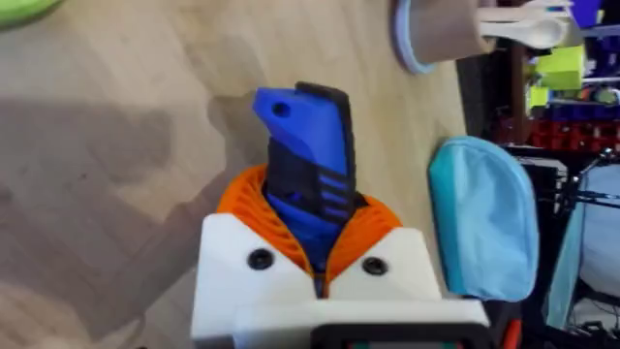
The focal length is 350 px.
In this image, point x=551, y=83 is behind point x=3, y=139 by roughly 106.2cm.
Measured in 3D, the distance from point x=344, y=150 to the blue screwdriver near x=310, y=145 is 1.6cm.
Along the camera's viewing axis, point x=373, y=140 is 30.3cm out.
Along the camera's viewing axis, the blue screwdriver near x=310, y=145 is 15.8cm out.
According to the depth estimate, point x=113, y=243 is 15.5cm from the camera.
